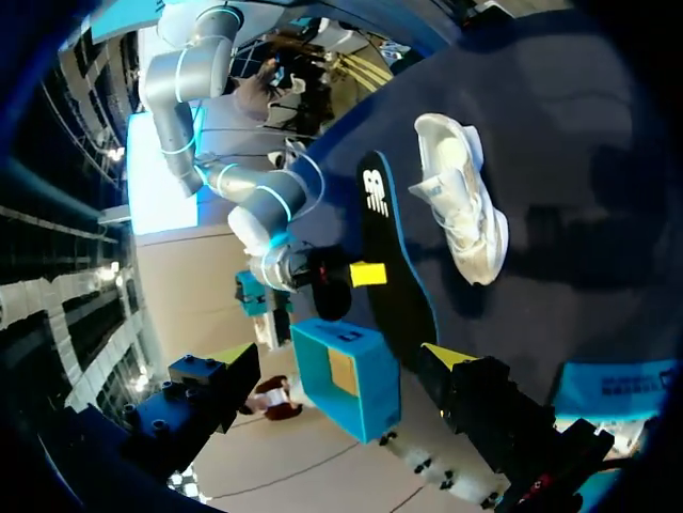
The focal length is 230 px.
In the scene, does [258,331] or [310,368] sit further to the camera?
[258,331]

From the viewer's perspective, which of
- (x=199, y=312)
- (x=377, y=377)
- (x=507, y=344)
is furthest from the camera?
(x=199, y=312)

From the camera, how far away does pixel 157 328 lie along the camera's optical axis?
1.753 metres

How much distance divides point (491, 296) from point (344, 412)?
1.928 ft

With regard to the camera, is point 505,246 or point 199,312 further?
point 199,312

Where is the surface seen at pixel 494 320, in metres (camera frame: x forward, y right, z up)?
(0.328, 0.279, -0.104)

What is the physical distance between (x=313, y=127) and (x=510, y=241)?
7.477 feet

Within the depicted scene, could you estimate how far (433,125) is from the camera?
0.274 m

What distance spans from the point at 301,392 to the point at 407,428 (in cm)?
140.8

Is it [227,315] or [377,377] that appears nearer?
[377,377]

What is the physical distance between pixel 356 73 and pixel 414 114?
1731 mm

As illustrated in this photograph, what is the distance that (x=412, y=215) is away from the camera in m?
0.461

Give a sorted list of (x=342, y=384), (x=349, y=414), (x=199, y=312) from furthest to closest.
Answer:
(x=199, y=312)
(x=342, y=384)
(x=349, y=414)

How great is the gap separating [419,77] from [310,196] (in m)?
0.566

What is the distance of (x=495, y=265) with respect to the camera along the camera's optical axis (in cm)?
28.2

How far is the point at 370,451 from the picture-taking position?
160.8cm

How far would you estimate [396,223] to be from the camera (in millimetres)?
215

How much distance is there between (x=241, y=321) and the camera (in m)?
2.342

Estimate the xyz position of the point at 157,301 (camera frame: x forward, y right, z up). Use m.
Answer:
(1.735, -1.871, -0.410)

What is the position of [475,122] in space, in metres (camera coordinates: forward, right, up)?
(0.296, 0.246, 0.253)

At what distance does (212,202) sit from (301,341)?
1.738 m

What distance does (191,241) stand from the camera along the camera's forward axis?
1888mm

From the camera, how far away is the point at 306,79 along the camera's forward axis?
168.4cm
